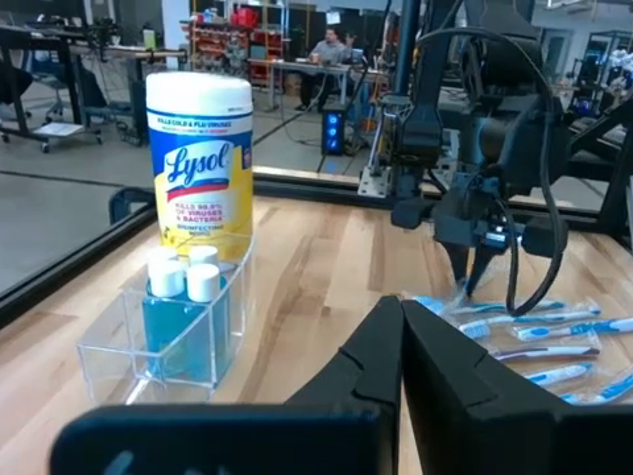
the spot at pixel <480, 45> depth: 38.4 cm
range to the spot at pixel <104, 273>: 49.2 cm
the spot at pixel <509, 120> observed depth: 35.9 cm
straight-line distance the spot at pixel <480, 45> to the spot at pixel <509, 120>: 8.3 cm
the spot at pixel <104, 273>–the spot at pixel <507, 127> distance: 44.0 cm
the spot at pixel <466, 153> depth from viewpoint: 42.2 cm
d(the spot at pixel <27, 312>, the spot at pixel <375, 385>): 46.7 cm
